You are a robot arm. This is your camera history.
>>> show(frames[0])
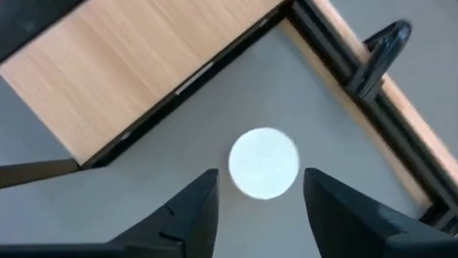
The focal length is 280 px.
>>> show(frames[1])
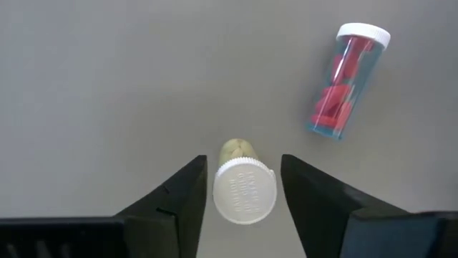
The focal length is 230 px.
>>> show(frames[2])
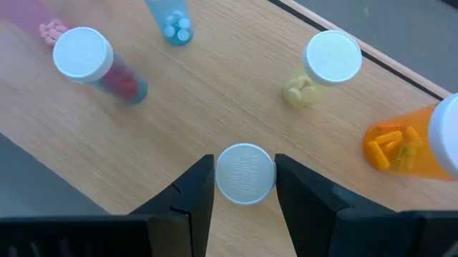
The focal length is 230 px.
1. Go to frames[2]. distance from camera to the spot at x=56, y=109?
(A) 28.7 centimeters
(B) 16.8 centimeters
B
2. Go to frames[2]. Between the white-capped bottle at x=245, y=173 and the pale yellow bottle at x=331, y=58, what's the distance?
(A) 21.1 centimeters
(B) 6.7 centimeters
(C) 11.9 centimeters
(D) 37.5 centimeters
B
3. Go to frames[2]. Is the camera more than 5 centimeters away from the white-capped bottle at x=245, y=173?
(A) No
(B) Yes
B
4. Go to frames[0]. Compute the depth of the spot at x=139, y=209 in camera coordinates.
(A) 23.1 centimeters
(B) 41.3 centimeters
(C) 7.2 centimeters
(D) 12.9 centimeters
A
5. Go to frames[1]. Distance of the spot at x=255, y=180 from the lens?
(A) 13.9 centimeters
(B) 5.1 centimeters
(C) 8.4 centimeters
C
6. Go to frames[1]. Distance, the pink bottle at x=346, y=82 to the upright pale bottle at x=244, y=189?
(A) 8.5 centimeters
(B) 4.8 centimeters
A
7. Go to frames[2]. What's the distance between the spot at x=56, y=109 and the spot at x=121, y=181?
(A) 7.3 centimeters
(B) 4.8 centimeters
A
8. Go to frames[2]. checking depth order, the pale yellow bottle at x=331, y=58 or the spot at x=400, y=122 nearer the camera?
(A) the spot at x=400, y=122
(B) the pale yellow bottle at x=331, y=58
B
